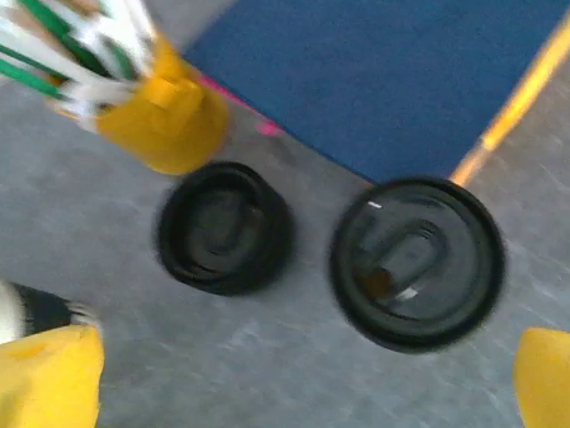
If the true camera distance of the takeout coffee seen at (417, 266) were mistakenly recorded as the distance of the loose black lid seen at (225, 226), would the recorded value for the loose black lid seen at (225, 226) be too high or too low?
Too low.

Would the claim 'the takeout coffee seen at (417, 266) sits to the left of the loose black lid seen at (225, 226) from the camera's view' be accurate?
No.

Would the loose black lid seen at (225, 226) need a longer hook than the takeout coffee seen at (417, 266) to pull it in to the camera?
Yes.

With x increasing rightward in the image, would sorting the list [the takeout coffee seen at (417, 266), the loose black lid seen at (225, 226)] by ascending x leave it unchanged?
No.

